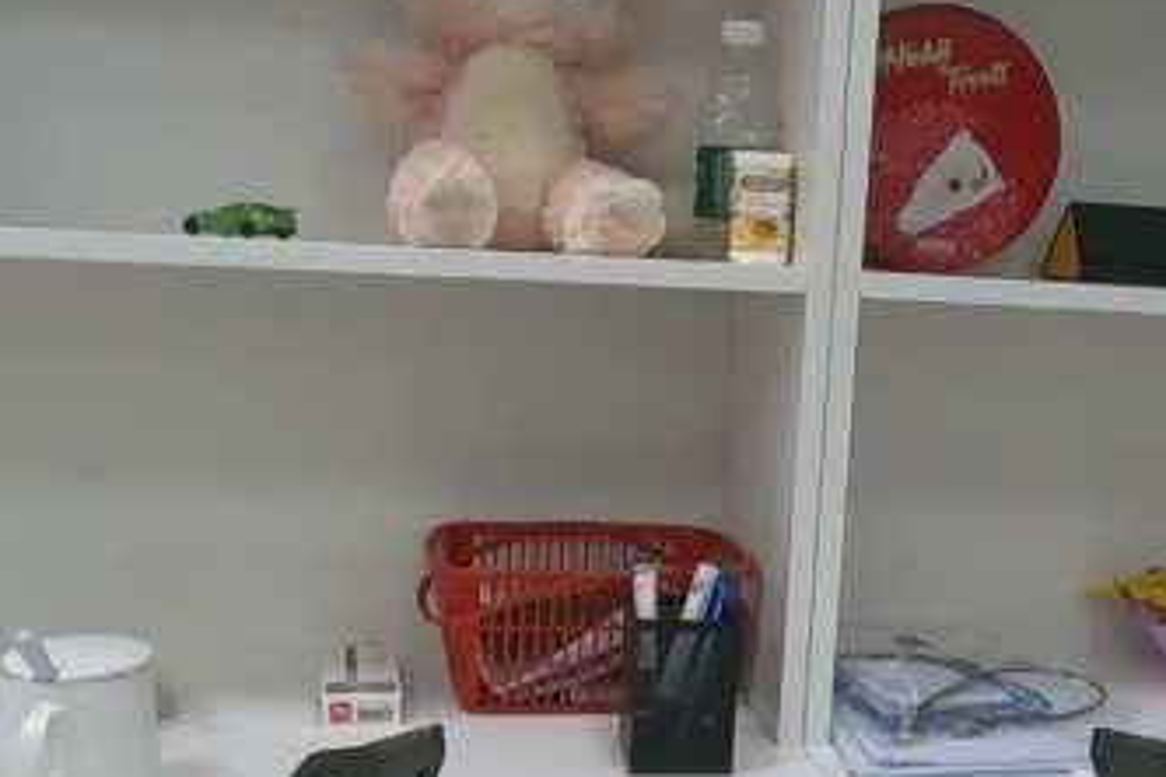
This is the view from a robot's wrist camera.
the pen holder seen at (677, 726) width, estimated: 7.3 centimetres
distance from camera to the pen holder seen at (677, 726): 91.8 centimetres
